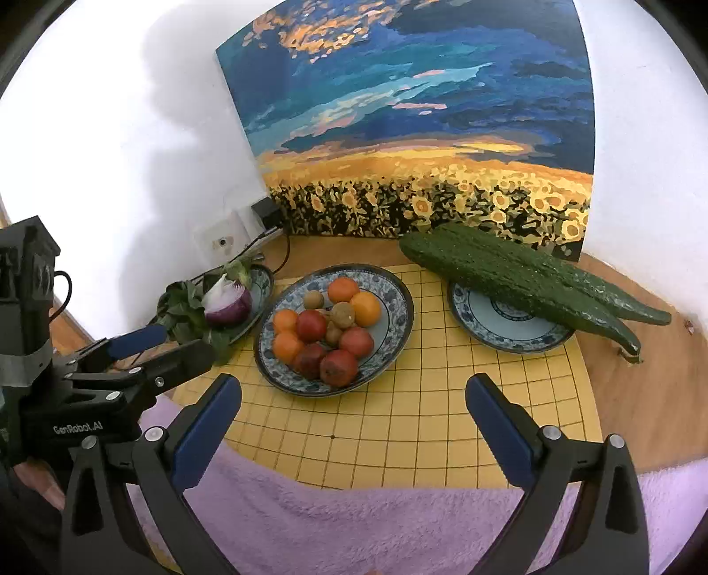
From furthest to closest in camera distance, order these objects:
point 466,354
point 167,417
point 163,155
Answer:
point 163,155 > point 167,417 > point 466,354

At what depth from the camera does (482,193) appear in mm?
282

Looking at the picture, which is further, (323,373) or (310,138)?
(310,138)

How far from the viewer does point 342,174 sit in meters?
0.36

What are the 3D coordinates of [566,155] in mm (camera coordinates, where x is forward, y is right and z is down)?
(192, 223, -149)

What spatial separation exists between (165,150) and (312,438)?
474 mm

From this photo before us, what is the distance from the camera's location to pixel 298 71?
26.3 centimetres

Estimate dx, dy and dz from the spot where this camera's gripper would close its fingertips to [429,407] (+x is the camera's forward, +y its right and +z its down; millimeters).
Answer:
(77, 61, 55)

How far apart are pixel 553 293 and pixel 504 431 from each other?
177 mm

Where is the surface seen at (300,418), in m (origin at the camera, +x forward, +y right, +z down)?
(0.229, -0.050, 0.112)

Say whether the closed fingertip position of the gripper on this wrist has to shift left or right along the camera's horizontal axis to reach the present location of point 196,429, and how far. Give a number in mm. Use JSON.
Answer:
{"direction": "left", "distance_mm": 51}

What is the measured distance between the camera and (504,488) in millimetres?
133

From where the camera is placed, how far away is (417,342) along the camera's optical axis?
256mm

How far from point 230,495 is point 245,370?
0.15 meters

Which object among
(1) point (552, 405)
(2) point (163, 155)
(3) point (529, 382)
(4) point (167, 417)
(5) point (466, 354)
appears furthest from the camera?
(2) point (163, 155)

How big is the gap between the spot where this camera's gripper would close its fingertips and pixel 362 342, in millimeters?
110

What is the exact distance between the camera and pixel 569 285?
0.19m

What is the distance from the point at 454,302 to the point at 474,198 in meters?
0.14

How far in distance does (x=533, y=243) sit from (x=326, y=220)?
31.7 centimetres

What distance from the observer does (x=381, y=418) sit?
8.31 inches

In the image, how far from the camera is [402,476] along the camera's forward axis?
0.17 metres

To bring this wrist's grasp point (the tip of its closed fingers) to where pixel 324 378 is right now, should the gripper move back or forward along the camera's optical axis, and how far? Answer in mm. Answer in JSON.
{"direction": "forward", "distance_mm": 91}

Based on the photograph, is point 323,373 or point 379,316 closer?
point 323,373

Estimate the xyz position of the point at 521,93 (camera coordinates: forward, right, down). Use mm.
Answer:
(175, 167, -203)

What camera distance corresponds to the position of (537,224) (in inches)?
10.51

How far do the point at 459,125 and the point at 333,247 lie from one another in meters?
0.27

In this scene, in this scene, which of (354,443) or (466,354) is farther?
(466,354)
